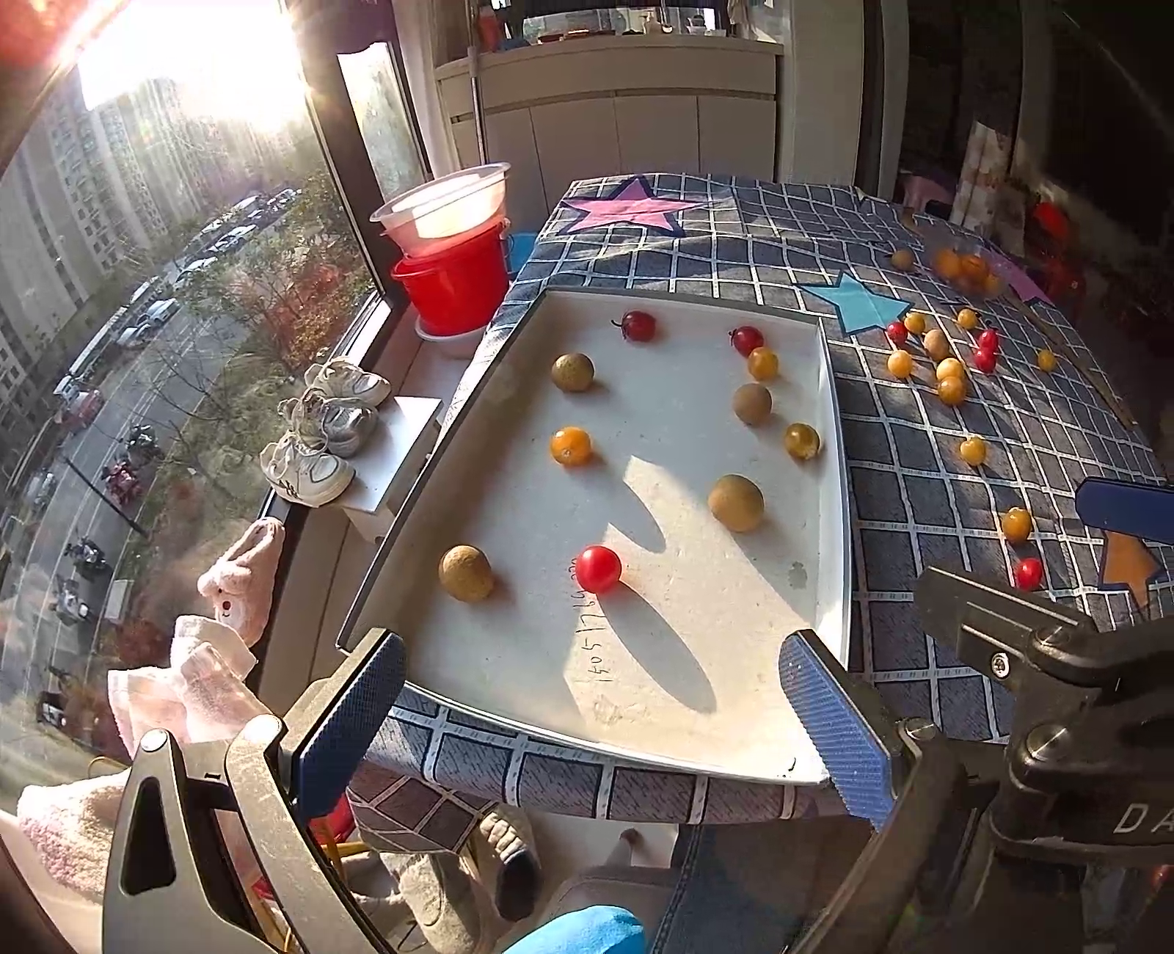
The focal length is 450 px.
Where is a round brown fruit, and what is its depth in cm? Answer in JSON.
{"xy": [735, 501], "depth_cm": 20.6}
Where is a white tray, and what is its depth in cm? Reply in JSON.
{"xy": [662, 671], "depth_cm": 18.6}
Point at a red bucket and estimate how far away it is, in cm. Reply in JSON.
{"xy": [458, 286], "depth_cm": 106.9}
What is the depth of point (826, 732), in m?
0.080
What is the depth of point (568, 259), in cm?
42.1
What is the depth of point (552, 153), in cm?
126.5
